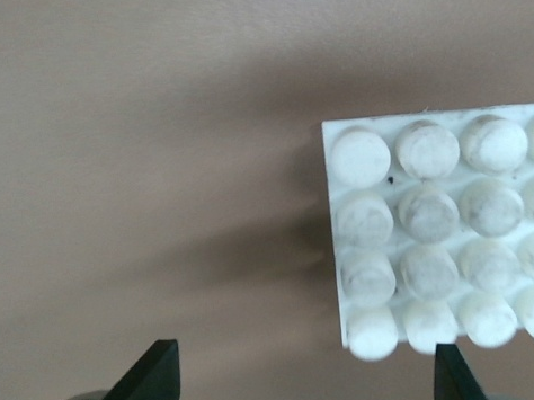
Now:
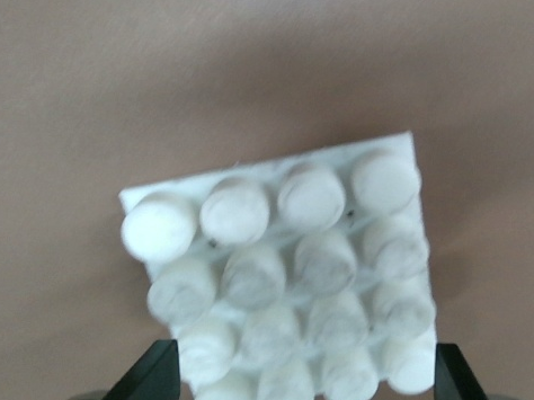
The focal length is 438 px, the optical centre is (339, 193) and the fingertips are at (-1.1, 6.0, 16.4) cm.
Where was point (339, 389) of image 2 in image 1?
[484, 327]
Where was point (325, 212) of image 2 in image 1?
[512, 156]
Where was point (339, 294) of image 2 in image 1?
[503, 236]
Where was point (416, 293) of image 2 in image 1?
out of view
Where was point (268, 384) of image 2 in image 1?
[421, 315]
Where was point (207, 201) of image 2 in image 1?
[410, 136]
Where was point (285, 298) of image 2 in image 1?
[456, 234]
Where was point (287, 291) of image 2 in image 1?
[458, 228]
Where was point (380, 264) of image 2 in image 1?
out of view
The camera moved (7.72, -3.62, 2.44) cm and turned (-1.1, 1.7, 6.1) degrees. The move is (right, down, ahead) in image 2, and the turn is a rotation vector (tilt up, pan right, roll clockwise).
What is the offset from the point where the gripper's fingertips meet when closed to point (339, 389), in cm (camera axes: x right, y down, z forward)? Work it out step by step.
In image 1: (484, 327)
Lens distortion: small
Without the rotation = (484, 327) rotated by (1.1, -1.7, -6.1) degrees = (482, 301)
Shift in x = 482 - 339 = 143 px
Pixels from centre = 482 - 339 = 143 px
Depth = (focal length * move right - pixels from centre * move ahead) / shift = (438 * 7.72 - 143 * 2.44) / 143 = (3381.36 - 348.92) / 143 = 3032.44 / 143 = 21.2 cm
Right of the camera = (x - centre x) * depth / focal length = (339 - 339) * 21.2 / 438 = 0.0 cm
Down from the camera = (y - centre y) * depth / focal length = (389 - 193) * 21.2 / 438 = 9.5 cm
From the fingertips = (right, down, depth) - fingertips = (0.0, 9.5, 21.2) - (-1.1, 6.0, 16.4) = (1.1, 3.5, 4.8) cm
Between the fingers? no
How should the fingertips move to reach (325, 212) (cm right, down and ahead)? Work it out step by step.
In image 1: (512, 156)
Lens distortion: small
Without the rotation = (512, 156) rotated by (1.1, -1.7, -6.1) degrees = (492, 131)
Shift in x = 492 - 325 = 167 px
Pixels from centre = 492 - 339 = 153 px
Depth = (focal length * move right - pixels from centre * move ahead) / shift = (438 * 7.72 - 153 * 2.44) / 167 = (3381.36 - 373.32) / 167 = 3008.04 / 167 = 18.0 cm
Right of the camera = (x - centre x) * depth / focal length = (325 - 339) * 18.0 / 438 = -0.6 cm
Down from the camera = (y - centre y) * depth / focal length = (212 - 193) * 18.0 / 438 = 0.8 cm
From the fingertips = (right, down, depth) - fingertips = (-0.6, 0.8, 18.0) - (-1.1, 6.0, 16.4) = (0.5, -5.2, 1.6) cm
Between the fingers? no
